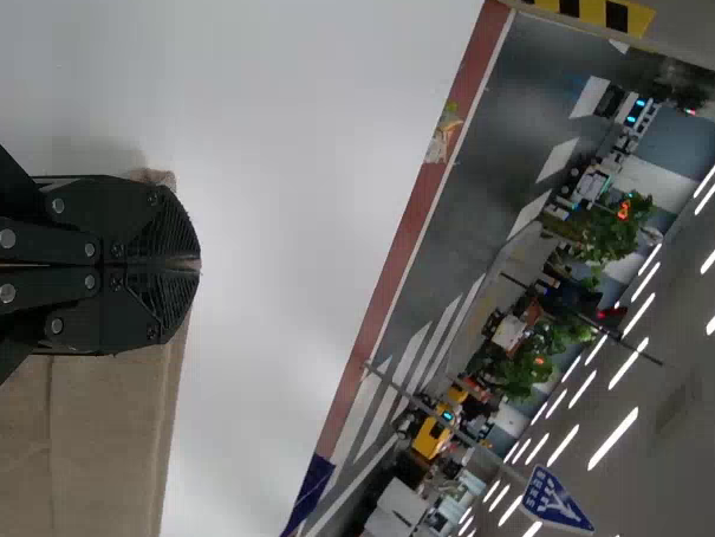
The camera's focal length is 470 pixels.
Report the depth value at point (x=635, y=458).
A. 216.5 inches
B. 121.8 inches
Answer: A
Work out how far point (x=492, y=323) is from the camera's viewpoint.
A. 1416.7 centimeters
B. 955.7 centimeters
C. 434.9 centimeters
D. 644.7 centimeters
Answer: B
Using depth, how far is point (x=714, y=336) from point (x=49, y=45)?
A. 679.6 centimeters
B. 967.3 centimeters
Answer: A
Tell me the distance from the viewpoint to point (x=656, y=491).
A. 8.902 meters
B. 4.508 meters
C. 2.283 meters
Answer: B
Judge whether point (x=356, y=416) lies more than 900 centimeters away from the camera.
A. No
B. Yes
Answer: A
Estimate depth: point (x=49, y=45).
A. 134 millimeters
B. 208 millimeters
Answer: B
